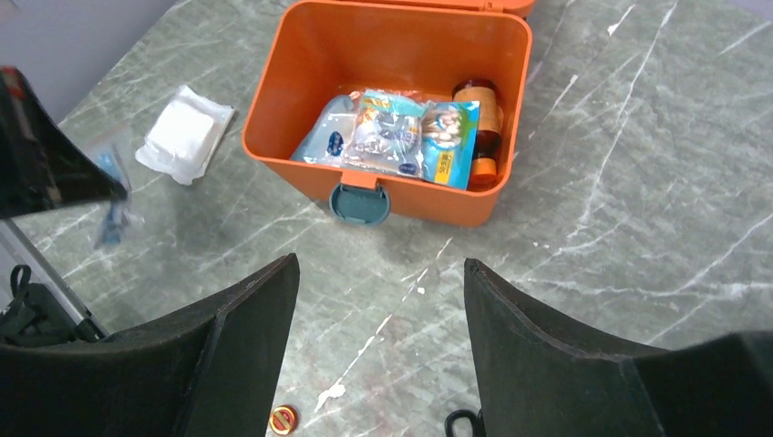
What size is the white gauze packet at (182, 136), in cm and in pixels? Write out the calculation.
Physical size ≈ 10.4 cm
Edge pixels: (165, 172), (203, 97)
Size in the image = √((203 - 165)² + (172 - 97)²) = 84 px
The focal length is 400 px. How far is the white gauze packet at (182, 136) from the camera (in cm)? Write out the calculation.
Distance = focal length · physical size / size in the image = 400 · 10.4 / 84 = 49.5 cm
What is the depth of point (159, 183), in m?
0.475
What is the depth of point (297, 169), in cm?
32.1
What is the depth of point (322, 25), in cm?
37.6
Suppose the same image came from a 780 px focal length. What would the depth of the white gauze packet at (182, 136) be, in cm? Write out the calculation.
Distance = focal length · physical size / size in the image = 780 · 10.4 / 84 = 96.6 cm
